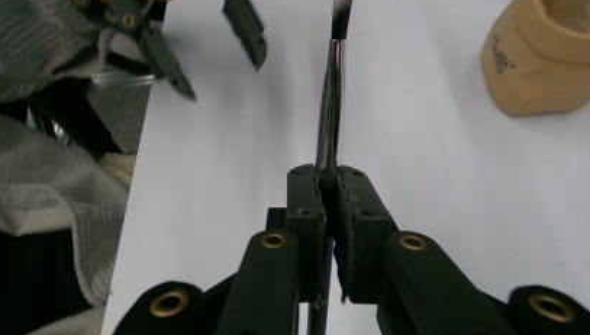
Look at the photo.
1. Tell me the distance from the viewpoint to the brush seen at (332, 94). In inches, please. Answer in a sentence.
The range from the camera to the brush seen at (332, 94) is 3.6in.
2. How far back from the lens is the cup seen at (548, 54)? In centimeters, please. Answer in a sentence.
From the viewpoint of this photo, the cup seen at (548, 54) is 18.6cm away.
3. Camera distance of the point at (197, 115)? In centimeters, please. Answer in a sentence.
Relative to the camera, the point at (197, 115) sits at a depth of 28.5cm.
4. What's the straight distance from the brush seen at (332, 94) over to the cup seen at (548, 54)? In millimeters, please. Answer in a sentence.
The estimated distance from the cup seen at (548, 54) to the brush seen at (332, 94) is 174mm.
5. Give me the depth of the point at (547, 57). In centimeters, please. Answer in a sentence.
Along the camera's viewing axis, the point at (547, 57) is 18.8cm out.
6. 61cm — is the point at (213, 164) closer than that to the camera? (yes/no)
yes
